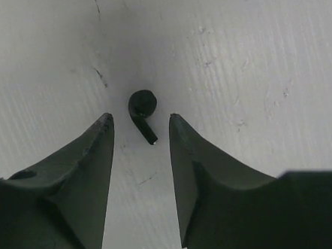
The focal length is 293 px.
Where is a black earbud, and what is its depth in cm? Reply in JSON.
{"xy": [142, 108], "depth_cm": 16.6}
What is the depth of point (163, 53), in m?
0.17
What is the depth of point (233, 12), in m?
0.16
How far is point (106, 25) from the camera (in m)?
0.16
